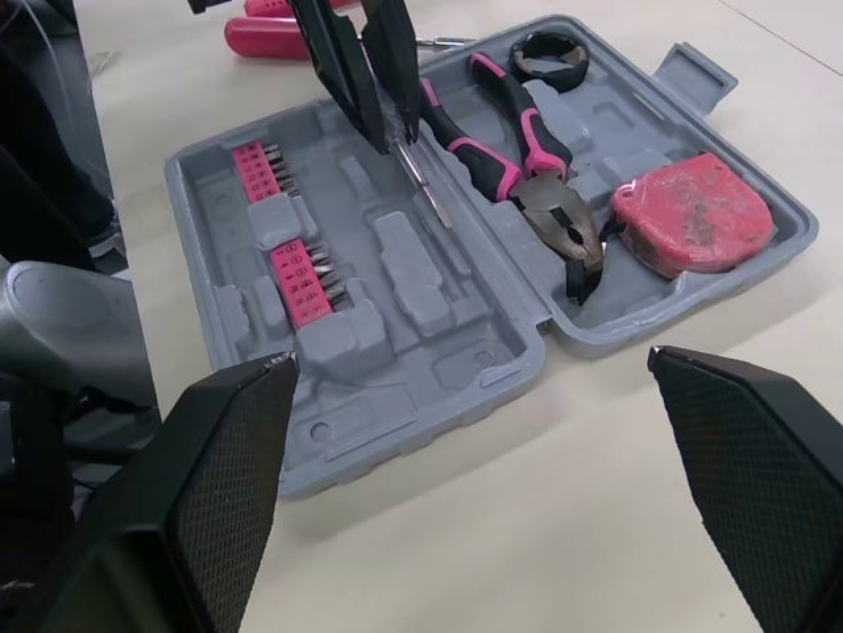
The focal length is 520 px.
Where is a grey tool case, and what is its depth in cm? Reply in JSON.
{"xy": [431, 343], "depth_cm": 21.3}
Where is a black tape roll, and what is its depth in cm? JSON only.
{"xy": [540, 49], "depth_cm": 30.6}
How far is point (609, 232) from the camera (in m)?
0.232
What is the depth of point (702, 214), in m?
0.220
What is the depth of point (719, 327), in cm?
21.7
